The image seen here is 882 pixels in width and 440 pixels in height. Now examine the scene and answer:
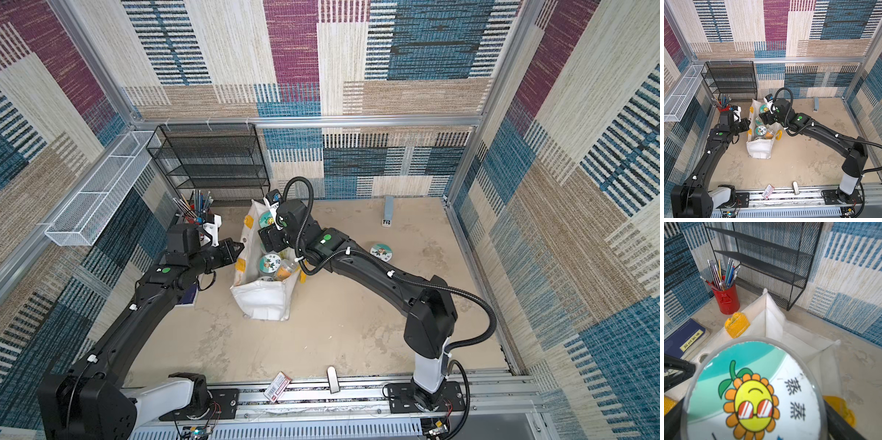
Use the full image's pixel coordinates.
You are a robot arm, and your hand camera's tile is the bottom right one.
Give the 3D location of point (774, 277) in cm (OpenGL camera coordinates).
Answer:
(0.0, 20.5, -51.2)

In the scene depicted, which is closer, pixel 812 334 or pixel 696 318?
pixel 812 334

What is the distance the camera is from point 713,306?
1.730 feet

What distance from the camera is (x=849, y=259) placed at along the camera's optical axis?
37.3cm

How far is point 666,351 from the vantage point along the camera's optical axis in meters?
0.39

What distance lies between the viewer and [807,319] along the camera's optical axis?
0.51 meters

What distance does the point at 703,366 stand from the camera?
2.60 inches

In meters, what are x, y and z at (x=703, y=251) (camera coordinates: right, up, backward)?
(-0.300, 0.324, -0.484)

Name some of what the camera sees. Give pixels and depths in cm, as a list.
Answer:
- red pencil cup (726, 299): 45.0 cm
- blue book (687, 339): 41.4 cm

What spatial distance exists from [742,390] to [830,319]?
20.39 inches

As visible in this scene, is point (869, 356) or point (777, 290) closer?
point (869, 356)

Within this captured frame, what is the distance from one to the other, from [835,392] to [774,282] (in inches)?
17.89

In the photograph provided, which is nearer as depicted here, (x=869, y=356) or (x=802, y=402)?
(x=802, y=402)

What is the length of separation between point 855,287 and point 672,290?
65.0 cm

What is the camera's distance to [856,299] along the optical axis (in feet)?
1.41

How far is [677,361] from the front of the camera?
14.0 cm

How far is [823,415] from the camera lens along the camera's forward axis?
71 millimetres

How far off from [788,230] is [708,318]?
0.41 meters
